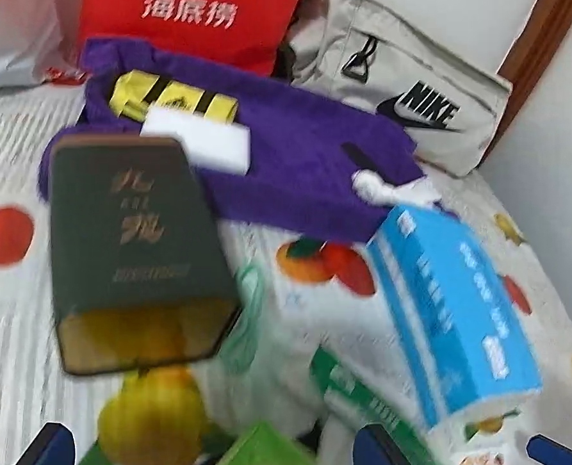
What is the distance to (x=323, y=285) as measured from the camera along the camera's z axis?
276mm

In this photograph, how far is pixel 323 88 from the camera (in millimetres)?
464

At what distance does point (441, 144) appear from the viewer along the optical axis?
0.517 meters

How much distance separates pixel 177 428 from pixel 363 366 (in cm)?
12.6

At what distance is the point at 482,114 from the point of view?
20.38 inches

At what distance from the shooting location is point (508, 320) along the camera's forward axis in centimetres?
24.3

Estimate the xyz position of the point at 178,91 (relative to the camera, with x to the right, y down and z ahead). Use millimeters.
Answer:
(-95, -138, 348)

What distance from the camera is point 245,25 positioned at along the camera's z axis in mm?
401

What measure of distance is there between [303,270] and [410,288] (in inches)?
3.05

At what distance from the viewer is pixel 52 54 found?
0.341 m

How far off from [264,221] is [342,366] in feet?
0.405

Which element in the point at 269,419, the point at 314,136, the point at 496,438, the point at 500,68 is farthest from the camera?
the point at 500,68

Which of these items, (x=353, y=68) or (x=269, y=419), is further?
(x=353, y=68)

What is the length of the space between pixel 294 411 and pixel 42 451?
5.71 inches

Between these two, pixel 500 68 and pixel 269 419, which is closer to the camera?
pixel 269 419

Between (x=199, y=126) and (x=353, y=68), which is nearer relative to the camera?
(x=199, y=126)

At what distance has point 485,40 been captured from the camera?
620mm

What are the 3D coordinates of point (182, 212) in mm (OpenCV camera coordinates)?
(-48, -10, 180)

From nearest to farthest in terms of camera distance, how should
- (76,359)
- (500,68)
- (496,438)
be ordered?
1. (76,359)
2. (496,438)
3. (500,68)

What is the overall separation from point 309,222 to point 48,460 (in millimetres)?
246

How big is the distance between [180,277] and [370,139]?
0.366 metres

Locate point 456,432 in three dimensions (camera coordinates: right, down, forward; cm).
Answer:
(12.6, 12.9, 23.1)

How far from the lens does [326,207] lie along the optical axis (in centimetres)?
29.1
